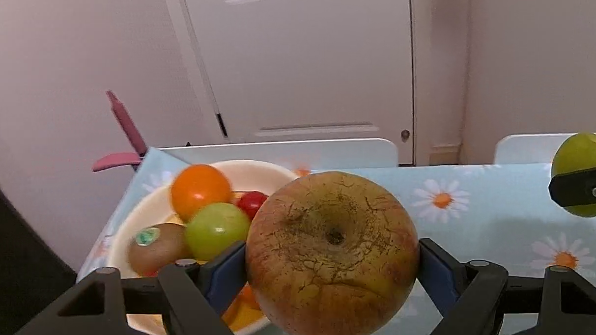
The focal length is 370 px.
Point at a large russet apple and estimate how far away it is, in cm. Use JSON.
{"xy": [331, 249], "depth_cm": 12.1}
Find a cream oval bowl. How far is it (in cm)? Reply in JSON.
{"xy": [243, 174], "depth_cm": 35.9}
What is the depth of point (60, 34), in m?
0.656
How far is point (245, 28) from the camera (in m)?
1.177
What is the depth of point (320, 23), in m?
1.146
